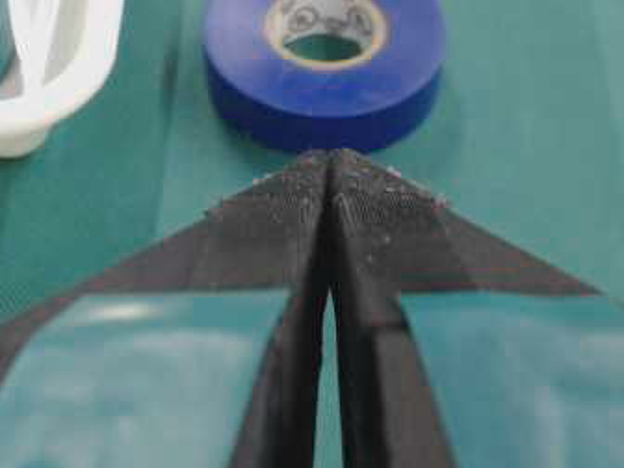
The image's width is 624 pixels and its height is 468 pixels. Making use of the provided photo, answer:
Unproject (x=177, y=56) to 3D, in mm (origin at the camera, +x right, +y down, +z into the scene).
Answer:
(-36, -47, 312)

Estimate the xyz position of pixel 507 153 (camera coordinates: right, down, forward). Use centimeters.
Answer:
(4.9, -2.0, 29.8)

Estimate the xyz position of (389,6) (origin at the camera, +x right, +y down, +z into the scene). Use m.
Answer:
(0.021, -0.060, 0.312)

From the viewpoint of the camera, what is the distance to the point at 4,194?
0.280 meters

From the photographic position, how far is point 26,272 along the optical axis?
267 millimetres

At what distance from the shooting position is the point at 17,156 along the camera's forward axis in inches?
11.32

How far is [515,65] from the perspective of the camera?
31.8cm

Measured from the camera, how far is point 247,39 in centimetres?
30.0

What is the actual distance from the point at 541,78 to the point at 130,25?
4.40 inches

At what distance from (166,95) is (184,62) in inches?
0.52

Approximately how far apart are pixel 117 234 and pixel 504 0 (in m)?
0.134

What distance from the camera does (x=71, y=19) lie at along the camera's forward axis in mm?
317

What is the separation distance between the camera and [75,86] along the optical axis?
0.852 feet

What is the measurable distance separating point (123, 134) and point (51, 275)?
0.148ft

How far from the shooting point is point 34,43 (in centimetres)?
31.0

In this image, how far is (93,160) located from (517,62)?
0.117 meters

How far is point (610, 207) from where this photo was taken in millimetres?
290
